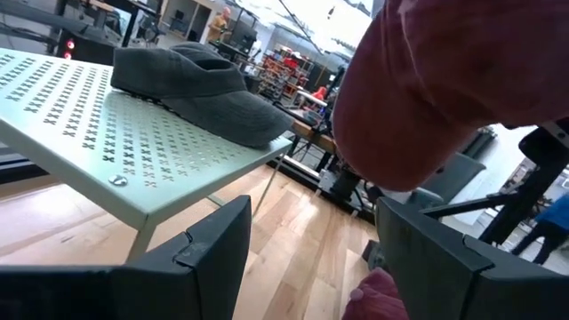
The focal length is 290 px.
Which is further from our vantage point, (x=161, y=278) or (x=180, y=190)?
(x=180, y=190)

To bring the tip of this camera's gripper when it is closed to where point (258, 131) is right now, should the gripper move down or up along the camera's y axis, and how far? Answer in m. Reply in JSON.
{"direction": "up", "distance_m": 0.053}

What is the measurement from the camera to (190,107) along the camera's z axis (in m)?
0.297

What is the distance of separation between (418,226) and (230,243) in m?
0.051

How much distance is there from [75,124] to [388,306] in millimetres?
364

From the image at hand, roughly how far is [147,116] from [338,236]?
0.413 m

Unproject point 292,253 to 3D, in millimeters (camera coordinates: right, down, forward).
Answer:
(9, 137, 430)

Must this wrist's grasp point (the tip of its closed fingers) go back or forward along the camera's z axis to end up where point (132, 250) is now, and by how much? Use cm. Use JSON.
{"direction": "forward", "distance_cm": 4.4}

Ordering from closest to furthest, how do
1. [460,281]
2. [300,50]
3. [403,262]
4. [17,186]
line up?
[460,281] < [403,262] < [17,186] < [300,50]

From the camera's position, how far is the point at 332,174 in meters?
0.836

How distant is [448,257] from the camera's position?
6.4cm

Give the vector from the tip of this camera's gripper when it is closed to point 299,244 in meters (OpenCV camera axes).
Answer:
(0.010, 0.113, 0.351)

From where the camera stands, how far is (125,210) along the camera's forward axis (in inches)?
5.63

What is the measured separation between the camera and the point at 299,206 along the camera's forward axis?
1.944 feet

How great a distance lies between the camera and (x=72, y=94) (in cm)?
21.2

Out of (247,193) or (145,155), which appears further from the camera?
(247,193)

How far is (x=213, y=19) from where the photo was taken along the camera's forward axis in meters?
3.696

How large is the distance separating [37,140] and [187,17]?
4.139 metres

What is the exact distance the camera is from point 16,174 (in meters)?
0.318

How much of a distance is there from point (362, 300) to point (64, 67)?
398 mm

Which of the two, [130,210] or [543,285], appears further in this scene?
[130,210]

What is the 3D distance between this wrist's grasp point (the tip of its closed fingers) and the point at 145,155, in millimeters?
129

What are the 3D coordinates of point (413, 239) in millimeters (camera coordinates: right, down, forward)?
(35, 21, 78)

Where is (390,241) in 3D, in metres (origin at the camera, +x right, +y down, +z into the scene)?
(0.033, 0.025, 0.091)

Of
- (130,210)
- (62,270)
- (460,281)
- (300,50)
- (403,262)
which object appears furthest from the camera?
(300,50)

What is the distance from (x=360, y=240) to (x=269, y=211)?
0.203m

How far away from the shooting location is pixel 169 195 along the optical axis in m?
0.160
